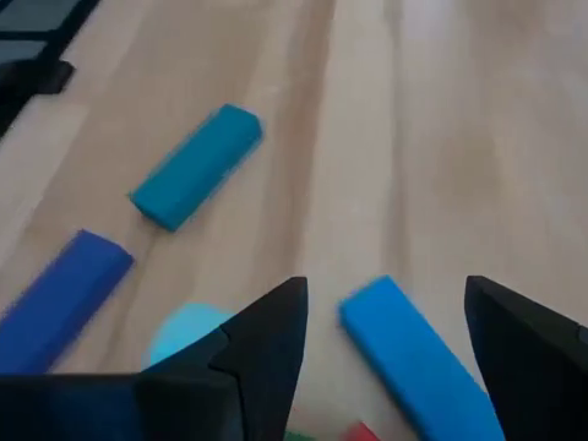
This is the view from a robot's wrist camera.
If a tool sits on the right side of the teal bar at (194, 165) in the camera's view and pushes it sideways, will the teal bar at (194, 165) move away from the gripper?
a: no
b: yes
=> b
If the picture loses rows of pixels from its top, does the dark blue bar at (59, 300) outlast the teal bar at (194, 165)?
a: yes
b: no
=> a
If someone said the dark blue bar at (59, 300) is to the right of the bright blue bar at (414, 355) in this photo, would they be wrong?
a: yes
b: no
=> a
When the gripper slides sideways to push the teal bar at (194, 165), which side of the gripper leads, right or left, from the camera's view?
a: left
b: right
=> a
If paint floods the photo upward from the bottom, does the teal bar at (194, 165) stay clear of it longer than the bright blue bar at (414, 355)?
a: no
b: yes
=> b
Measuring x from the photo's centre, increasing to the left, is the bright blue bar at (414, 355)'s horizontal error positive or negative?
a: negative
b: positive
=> a
